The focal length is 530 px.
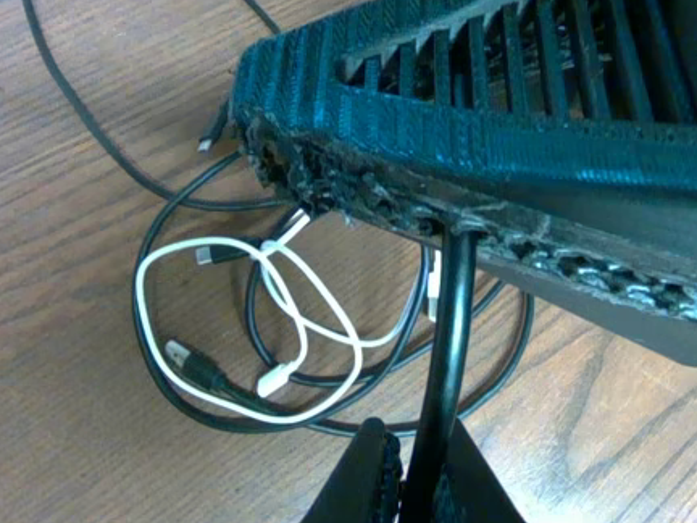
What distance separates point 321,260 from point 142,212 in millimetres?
101

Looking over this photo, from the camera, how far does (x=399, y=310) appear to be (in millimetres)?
290

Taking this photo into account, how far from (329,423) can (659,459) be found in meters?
0.182

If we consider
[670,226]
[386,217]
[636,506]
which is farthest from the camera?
[636,506]

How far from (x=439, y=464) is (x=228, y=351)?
8.60 inches

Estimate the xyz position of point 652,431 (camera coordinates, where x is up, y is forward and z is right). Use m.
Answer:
(-0.096, 0.273, 0.170)

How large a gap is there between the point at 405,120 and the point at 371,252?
9.30 inches

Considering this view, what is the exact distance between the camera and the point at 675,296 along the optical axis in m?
0.065

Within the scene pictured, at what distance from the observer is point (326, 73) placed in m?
0.071

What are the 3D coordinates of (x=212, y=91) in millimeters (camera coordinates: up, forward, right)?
(103, 329, -81)

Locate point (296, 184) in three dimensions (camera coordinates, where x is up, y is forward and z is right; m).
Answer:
(0.011, 0.075, -0.007)

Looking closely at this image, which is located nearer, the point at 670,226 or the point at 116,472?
the point at 670,226

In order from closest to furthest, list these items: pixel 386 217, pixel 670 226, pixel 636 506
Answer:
pixel 670 226 → pixel 386 217 → pixel 636 506

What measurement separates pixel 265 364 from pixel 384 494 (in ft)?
0.676

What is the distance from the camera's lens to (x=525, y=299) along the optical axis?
29.1 centimetres

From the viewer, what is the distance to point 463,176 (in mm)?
60

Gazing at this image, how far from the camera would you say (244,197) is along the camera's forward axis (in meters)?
0.307

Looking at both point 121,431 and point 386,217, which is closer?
point 386,217

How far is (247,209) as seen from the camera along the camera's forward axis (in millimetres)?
304

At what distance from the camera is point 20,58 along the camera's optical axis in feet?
1.081

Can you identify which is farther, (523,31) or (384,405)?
(384,405)

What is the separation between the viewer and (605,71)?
0.072 m

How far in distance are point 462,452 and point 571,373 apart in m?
0.235
